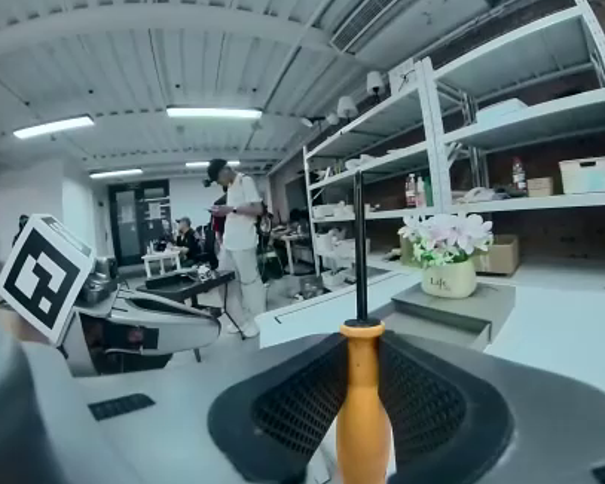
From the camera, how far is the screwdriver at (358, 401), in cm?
Approx. 10.2 cm.
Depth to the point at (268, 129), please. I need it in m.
Approx. 4.208 m.
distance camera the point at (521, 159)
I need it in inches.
Approx. 39.9 in.
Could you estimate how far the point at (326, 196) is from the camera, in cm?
Approx. 313.5 cm.
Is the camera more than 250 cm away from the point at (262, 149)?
Yes.
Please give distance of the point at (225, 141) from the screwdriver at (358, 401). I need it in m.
Approx. 5.440 m.
